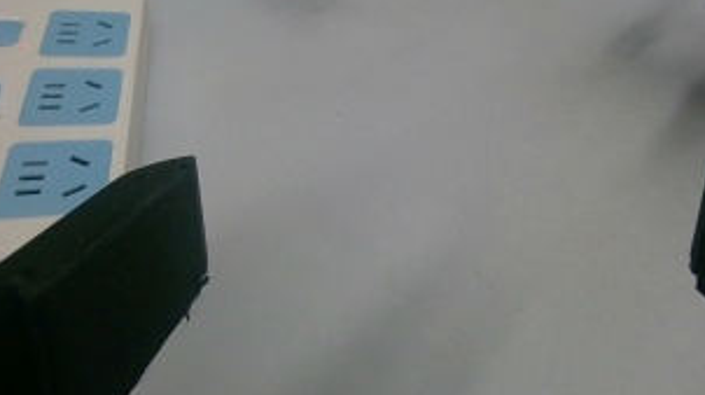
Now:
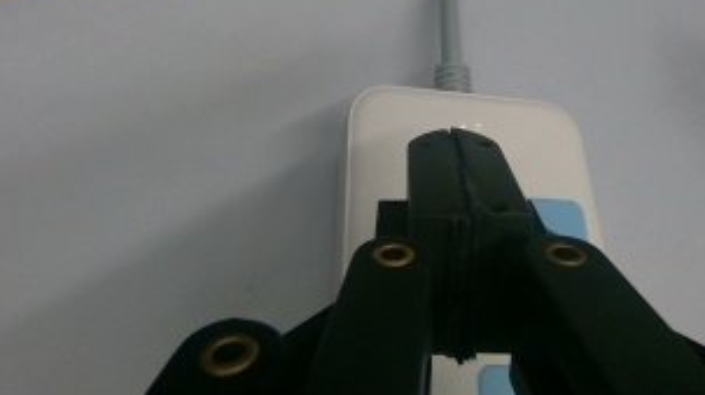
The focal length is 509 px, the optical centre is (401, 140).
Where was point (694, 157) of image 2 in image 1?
[272, 25]
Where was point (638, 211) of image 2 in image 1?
[222, 50]
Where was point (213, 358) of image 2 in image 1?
on the gripper
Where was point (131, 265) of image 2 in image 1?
out of view
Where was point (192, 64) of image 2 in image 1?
out of view
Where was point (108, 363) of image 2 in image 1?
out of view
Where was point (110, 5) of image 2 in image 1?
out of view
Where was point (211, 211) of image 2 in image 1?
out of view
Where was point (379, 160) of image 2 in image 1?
out of view
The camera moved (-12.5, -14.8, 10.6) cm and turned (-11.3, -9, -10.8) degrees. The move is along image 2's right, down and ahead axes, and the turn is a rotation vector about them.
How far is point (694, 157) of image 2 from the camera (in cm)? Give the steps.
Match in image 1: (272, 25)
Lens distortion: small
Corrected for the turn = (272, 25) rotated by (11.3, 9, 10.8) degrees = (383, -98)
Parallax in x = 383 - 694 = -311 px
Pixels from centre = 383 - 401 = -18 px
Depth = (focal length · move right - pixels from centre · move ahead) / parallax = (509 · (-12.5) - (-18) · 10.6) / (-311) = (-6362.5 - (-190.8)) / (-311) = -6171.7 / (-311) = 19.8 cm
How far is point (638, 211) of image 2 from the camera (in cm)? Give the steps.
Match in image 1: (222, 50)
Lens distortion: small
Corrected for the turn = (222, 50) rotated by (11.3, 9, 10.8) degrees = (329, -78)
Parallax in x = 329 - 638 = -309 px
Pixels from centre = 329 - 401 = -72 px
Depth = (focal length · move right - pixels from centre · move ahead) / parallax = (509 · (-12.5) - (-72) · 10.6) / (-309) = (-6362.5 - (-763.2)) / (-309) = -5599.3 / (-309) = 18.1 cm
